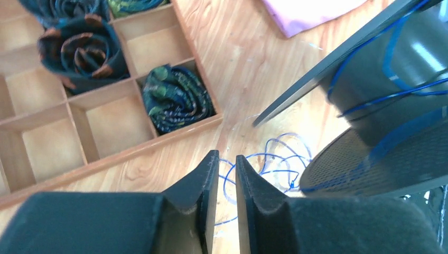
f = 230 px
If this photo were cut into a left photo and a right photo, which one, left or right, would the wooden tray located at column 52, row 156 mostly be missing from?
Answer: right
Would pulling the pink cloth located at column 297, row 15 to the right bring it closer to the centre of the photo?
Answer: no
